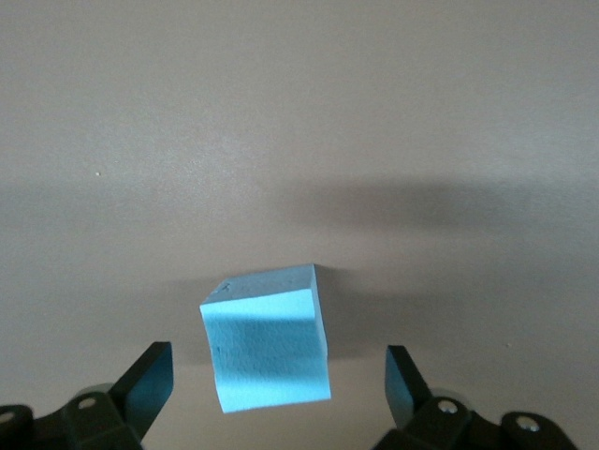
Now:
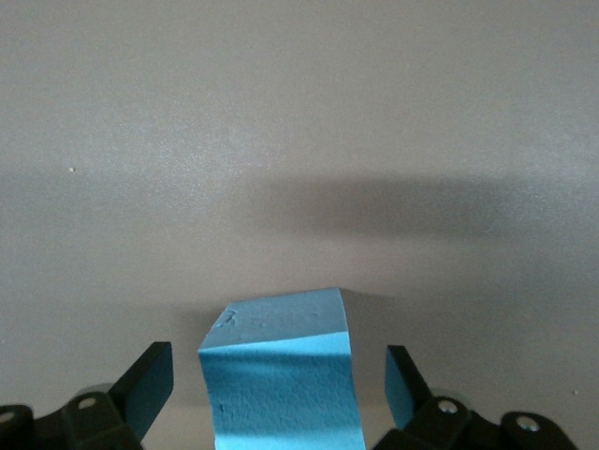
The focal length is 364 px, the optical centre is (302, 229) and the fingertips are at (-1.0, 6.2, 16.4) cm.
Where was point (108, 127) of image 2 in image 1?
[126, 140]
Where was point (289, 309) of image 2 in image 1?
[272, 279]
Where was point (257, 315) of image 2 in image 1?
[247, 284]
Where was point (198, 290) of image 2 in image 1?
[200, 268]
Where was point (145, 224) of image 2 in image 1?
[157, 216]
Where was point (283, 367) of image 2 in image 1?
[265, 317]
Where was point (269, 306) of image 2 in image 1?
[256, 278]
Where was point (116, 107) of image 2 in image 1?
[132, 123]
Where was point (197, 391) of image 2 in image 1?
[198, 343]
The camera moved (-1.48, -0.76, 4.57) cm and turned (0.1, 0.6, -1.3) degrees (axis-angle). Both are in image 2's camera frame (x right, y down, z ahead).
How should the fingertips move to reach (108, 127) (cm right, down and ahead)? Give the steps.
Same point in image 1: (126, 140)
Lens distortion: small, but the point shifts too little to triangulate reliably
Estimated depth ≈ 18.5 cm
Right of the camera = (x - centre x) · depth / focal length = (108 - 302) · 18.5 / 364 = -9.9 cm
Down from the camera = (y - centre y) · depth / focal length = (127 - 229) · 18.5 / 364 = -5.2 cm
Offset = (right, down, depth) - fingertips = (-9.9, -5.2, 18.5) - (-1.0, 6.2, 16.4) = (-8.9, -11.4, 2.1) cm
Would the fingertips close on that exact spot? no
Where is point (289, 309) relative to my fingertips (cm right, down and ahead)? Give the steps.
Same point in image 1: (272, 279)
Lens distortion: small
Without the rotation = (272, 279) rotated by (-0.1, -0.6, 1.3) degrees = (267, 279)
Parallax in y = 279 - 309 = -30 px
Pixels from centre = 279 - 229 = 50 px
Depth = (focal length · move down - pixels from centre · move ahead) / parallax = (364 · (-0.76) - 50 · 4.57) / (-30) = (-276.64 - 228.5) / (-30) = -505.14 / (-30) = 16.8 cm
Right of the camera = (x - centre x) · depth / focal length = (289 - 302) · 16.8 / 364 = -0.6 cm
Down from the camera = (y - centre y) · depth / focal length = (309 - 229) · 16.8 / 364 = 3.7 cm
Offset = (right, down, depth) - fingertips = (-0.6, 3.7, 16.8) - (-1.0, 6.2, 16.4) = (0.4, -2.5, 0.4) cm
Would the fingertips close on that exact spot? no
